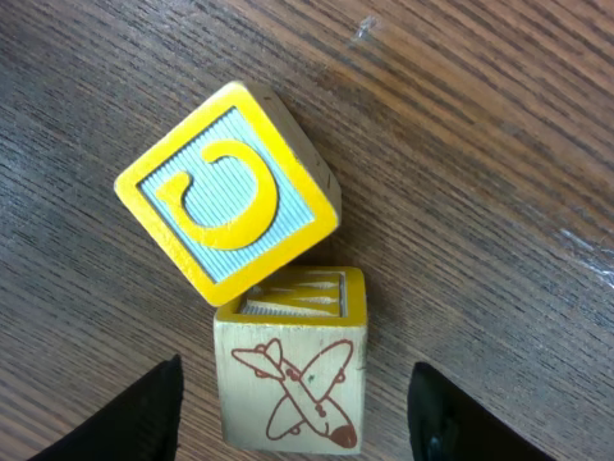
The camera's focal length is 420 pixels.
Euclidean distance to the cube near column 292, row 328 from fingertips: 1.0 in
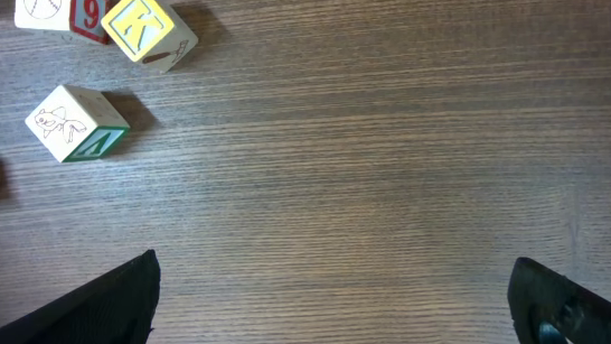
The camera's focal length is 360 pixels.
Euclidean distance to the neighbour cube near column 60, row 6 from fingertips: 8.0 in
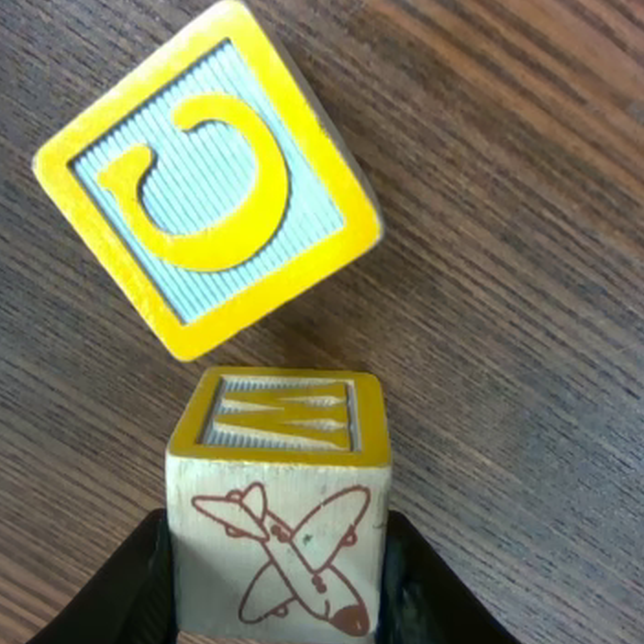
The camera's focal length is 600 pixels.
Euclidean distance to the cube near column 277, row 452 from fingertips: 0.9 in
